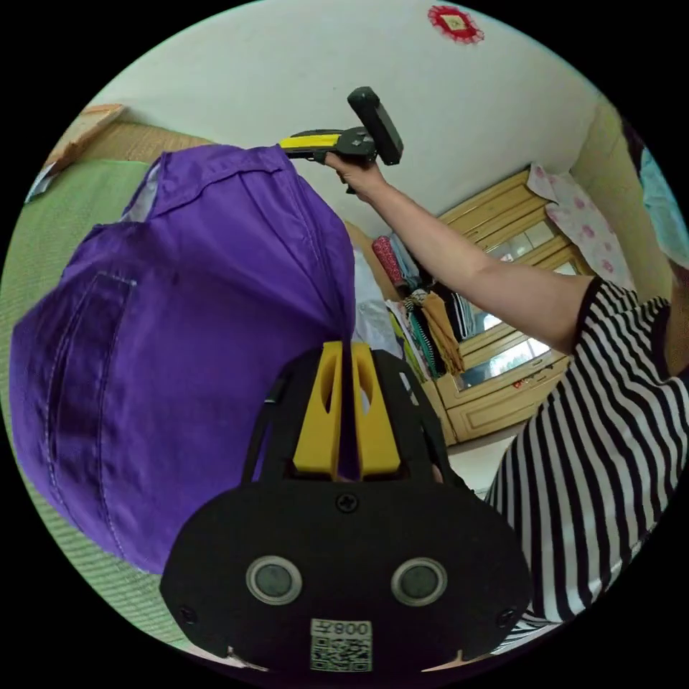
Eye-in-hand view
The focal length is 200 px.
Tell me the distance from the camera to pixel (393, 254). Give it in millimetres.
Answer:
1171
Estimate depth: pixel (278, 445). Give it in millimetres.
Answer:
66
What's the depth to pixel (427, 339), in millimetres?
Answer:
823
the depth at pixel (425, 371), in millimetres?
Answer:
833
I need to know: is pixel (501, 443) over 630 mm from the camera?
Answer:
yes
Distance of pixel (494, 391) from the lens, in millimetres?
Answer:
1540
What's the camera's distance to pixel (519, 405), in millimetres?
Answer:
1428
